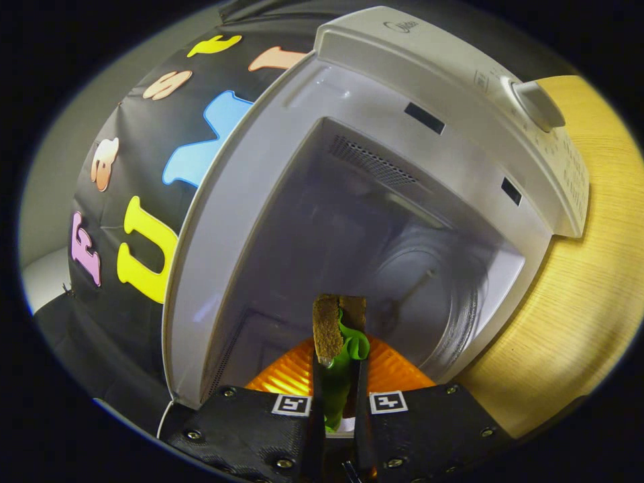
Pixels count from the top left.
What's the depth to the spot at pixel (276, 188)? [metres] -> 0.091
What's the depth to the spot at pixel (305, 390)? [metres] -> 0.074
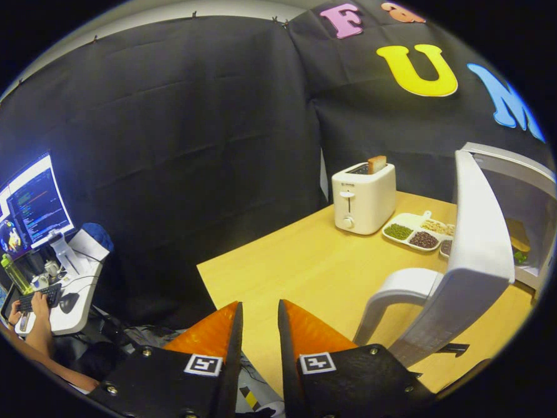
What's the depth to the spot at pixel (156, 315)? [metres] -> 0.773
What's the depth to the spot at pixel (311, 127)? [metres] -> 0.931
